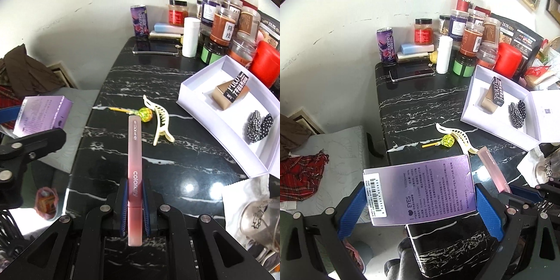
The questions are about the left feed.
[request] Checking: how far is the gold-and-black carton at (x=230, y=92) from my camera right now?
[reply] 0.195 m
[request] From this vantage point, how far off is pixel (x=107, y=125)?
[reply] 0.263 m
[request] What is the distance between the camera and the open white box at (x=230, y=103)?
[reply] 0.223 m
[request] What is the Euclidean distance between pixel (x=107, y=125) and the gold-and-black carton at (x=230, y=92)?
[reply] 0.251 m
